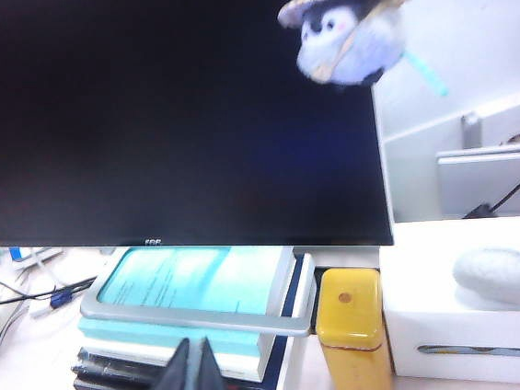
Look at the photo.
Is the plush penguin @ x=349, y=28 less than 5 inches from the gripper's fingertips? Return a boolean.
false
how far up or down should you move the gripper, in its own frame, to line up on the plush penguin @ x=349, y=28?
0.034 metres up
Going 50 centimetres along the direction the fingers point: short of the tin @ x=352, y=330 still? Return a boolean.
false
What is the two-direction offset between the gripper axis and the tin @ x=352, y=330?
0.115 metres to the right, 0.239 metres down
